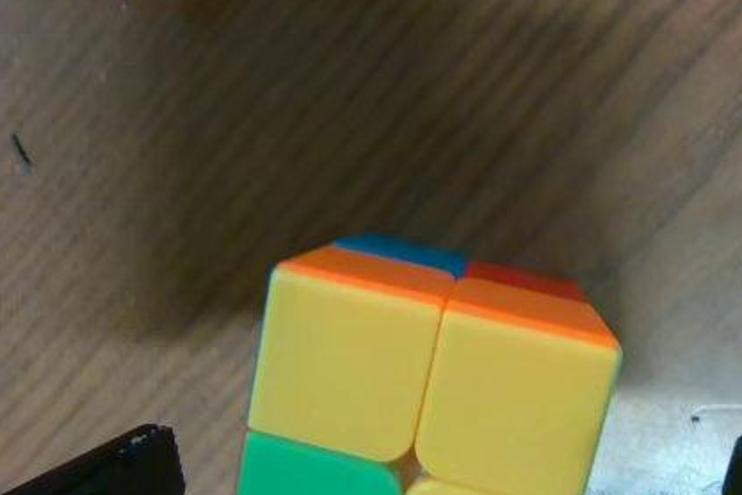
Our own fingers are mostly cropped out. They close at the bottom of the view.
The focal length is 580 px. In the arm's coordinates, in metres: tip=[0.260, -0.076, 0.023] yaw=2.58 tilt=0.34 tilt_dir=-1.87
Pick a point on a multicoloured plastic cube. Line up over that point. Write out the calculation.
Multicoloured plastic cube: pixel (440, 357)
Where the gripper would land: (443, 478)
Error right in the image ≈ 0.001 m
Error up in the image ≈ 0.024 m
Image right, in the arm's axes = (cos(yaw), sin(yaw)) = (cos(2.58), sin(2.58)) = (-0.846, 0.533)
Image up, in the arm's axes = (-sin(yaw), cos(yaw)) = (-0.533, -0.846)
Move = error right * image right + error up * image up = 0.001 * (-0.846, 0.533) + 0.024 * (-0.533, -0.846) = (-0.014, -0.020) m
Goal = tip + move = (0.260, -0.076) + (-0.014, -0.020) = (0.246, -0.096) m
Length of the move = sqrt((-0.014)^2 + (-0.020)^2) = 0.024 m
Lined up before moving (within 0.02 m)? 0.024 >= 0.02, so no
